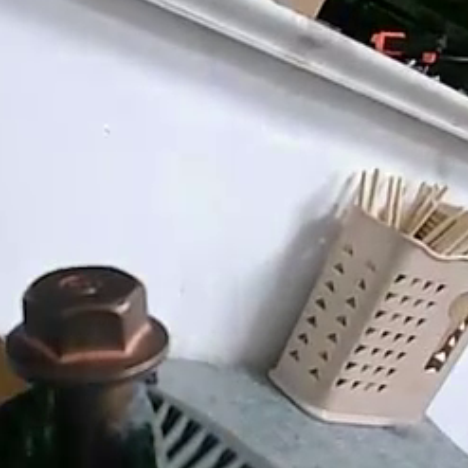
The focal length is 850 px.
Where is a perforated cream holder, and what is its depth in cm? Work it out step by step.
Pixel: (389, 321)
Opposite edges: (344, 422), (426, 249)
Size in the image = √((426 − 344)² + (422 − 249)²) = 191 px
Real size ≈ 14.9 cm
Distance = focal length × real size ÷ size in the image = 850 × 14.9 ÷ 191 = 66.3 cm
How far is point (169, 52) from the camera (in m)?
0.532
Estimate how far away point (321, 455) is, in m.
0.603
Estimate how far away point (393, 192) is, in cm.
66.5
